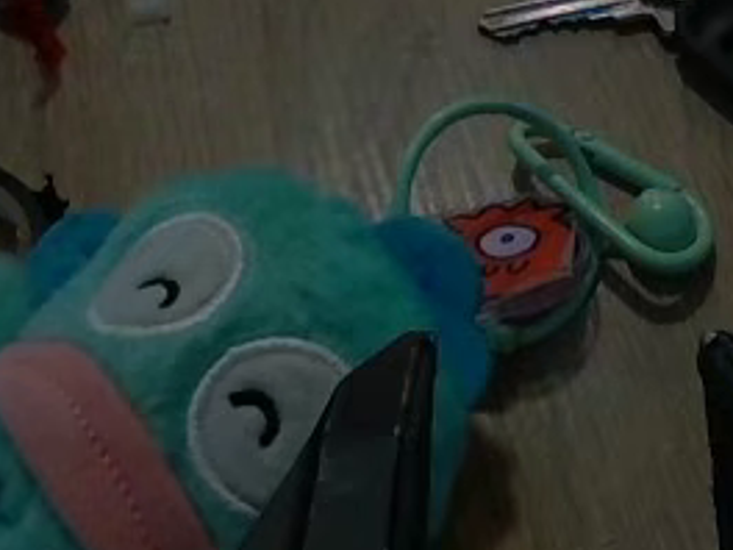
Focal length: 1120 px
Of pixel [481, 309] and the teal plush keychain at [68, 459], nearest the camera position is the teal plush keychain at [68, 459].
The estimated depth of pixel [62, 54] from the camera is 0.237 metres.
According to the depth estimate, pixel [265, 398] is 0.150 metres from the camera.
